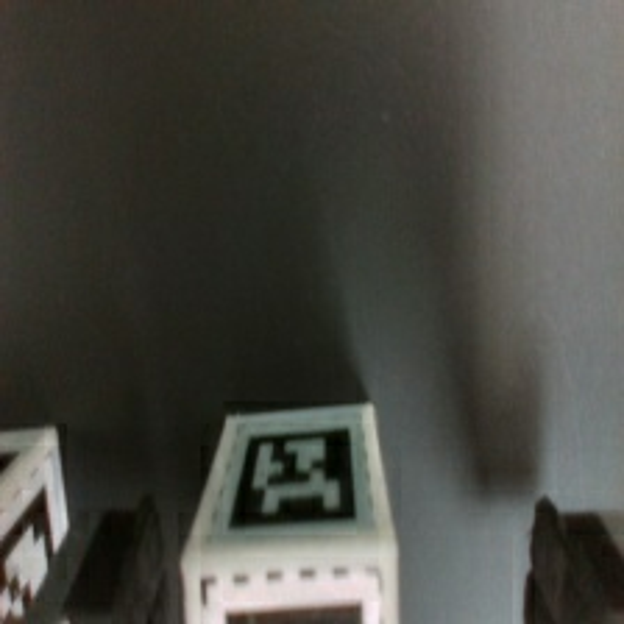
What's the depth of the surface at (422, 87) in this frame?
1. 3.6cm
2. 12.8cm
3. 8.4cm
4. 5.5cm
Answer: 3
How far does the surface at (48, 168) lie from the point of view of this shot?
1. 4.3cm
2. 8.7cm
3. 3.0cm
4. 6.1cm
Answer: 2
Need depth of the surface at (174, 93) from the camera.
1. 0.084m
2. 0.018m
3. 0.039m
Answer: 1
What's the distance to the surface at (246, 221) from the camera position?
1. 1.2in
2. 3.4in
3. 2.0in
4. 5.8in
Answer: 2
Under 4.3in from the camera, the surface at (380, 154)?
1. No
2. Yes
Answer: 2
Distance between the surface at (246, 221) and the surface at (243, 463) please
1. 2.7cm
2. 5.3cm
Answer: 1
